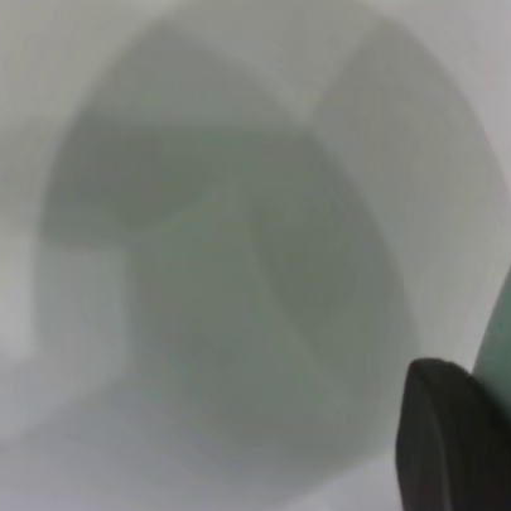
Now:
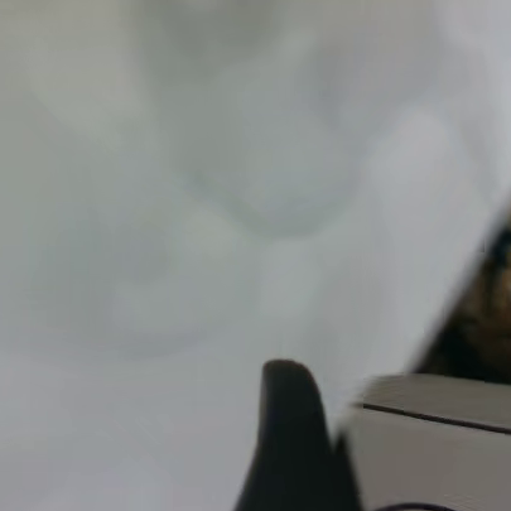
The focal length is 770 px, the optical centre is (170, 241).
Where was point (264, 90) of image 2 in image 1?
out of view
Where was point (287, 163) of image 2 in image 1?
out of view
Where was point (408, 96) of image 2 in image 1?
out of view
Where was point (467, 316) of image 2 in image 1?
out of view
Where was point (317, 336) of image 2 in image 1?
out of view
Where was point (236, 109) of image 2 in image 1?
out of view
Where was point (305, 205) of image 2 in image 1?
out of view
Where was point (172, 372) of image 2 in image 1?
out of view
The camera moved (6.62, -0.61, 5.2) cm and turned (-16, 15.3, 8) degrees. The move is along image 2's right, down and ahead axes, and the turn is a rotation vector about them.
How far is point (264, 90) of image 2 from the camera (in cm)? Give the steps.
In image 1: out of view, so can't triangulate
Depth ≈ 34.5 cm
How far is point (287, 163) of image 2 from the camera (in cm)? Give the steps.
In image 1: out of view, so can't triangulate
Depth ≈ 36.5 cm
